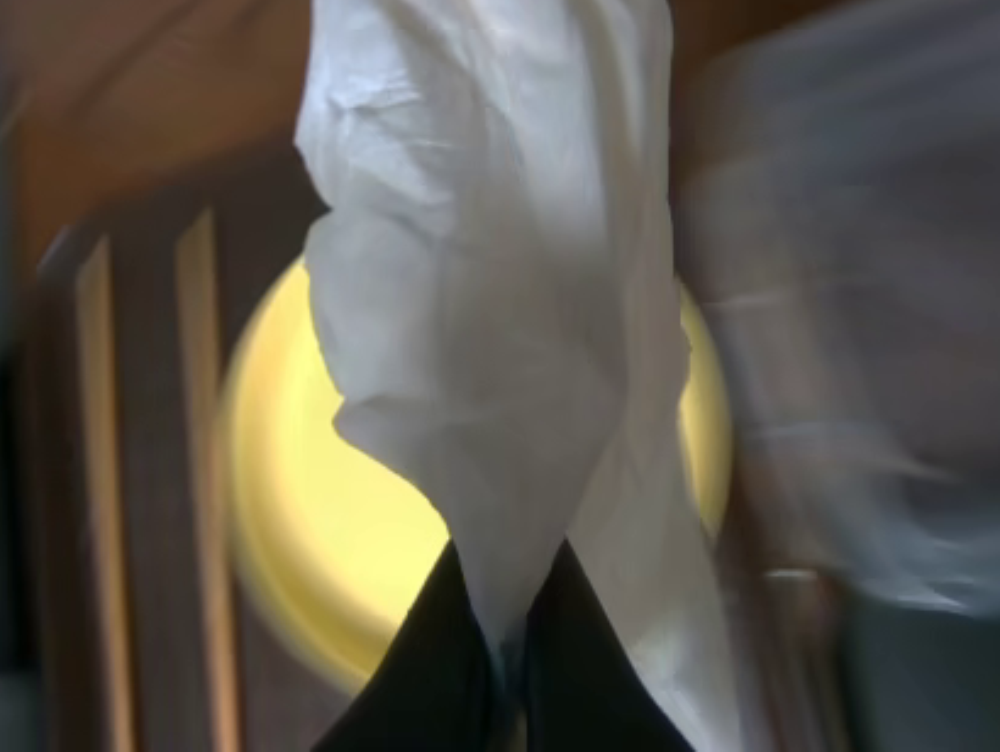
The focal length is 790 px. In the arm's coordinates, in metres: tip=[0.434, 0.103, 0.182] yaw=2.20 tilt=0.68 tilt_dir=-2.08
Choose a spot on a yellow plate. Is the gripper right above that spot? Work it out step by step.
Yellow plate: at (340, 531)
Spot straight below the gripper: (676, 505)
Error right in the image ≈ -0.127 m
Error up in the image ≈ -0.014 m
Image right, in the arm's axes = (cos(yaw), sin(yaw)) = (cos(2.20), sin(2.20)) = (-0.589, 0.808)
Image up, in the arm's axes = (-sin(yaw), cos(yaw)) = (-0.808, -0.589)
Move = error right · image right + error up · image up = -0.127 · (-0.589, 0.808) + (-0.014) · (-0.808, -0.589) = (0.086, -0.094) m
Goal = tip + move = (0.434, 0.103) + (0.086, -0.094) = (0.520, 0.009) m
Distance to move = √(0.086² + (-0.094)²) = 0.127 m
Lined up (within 0.02 m)? 0.127 ≥ 0.02, so no
